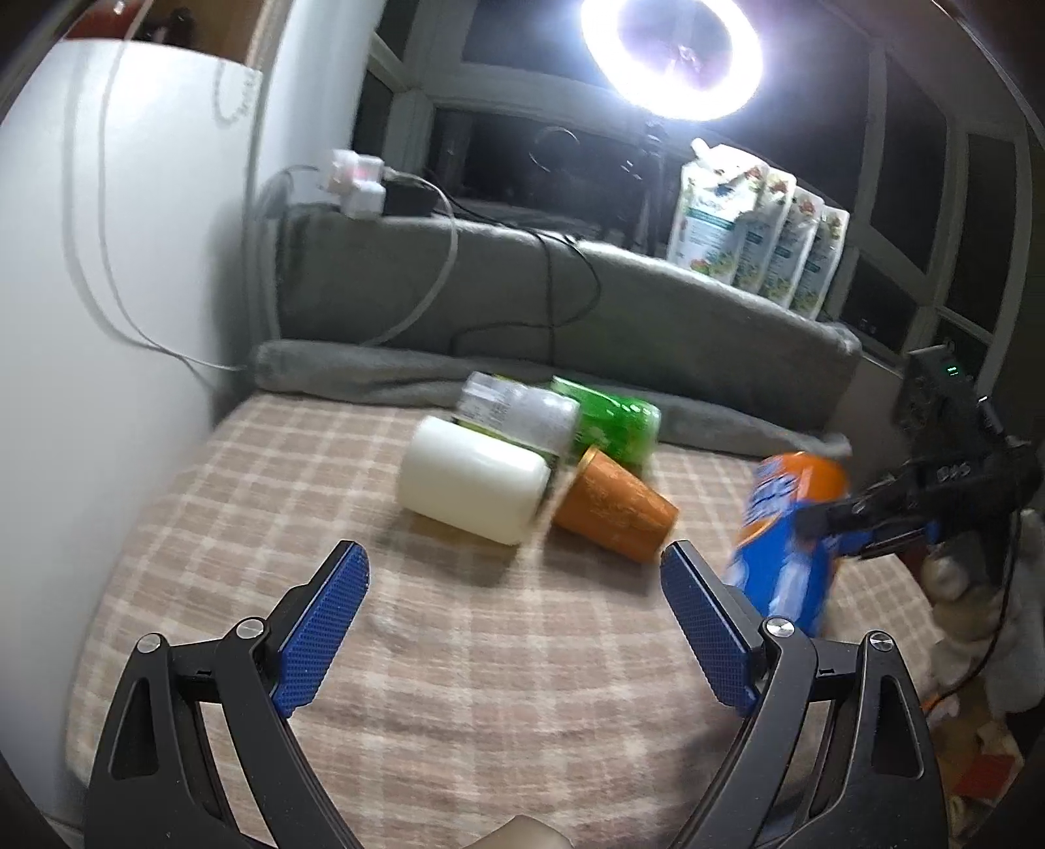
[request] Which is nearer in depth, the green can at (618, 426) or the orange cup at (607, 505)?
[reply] The orange cup
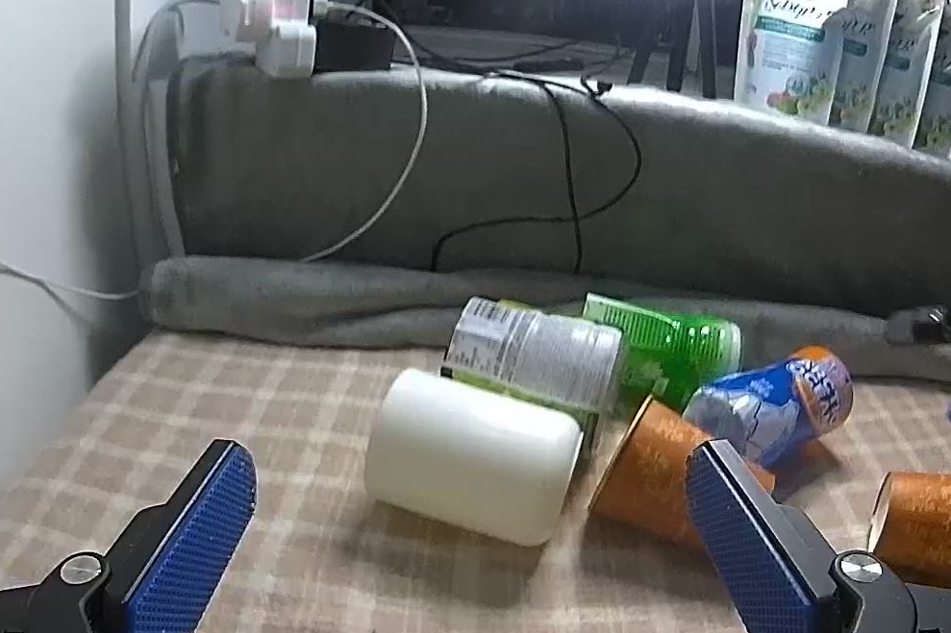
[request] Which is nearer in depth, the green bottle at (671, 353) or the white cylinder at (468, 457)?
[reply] The white cylinder
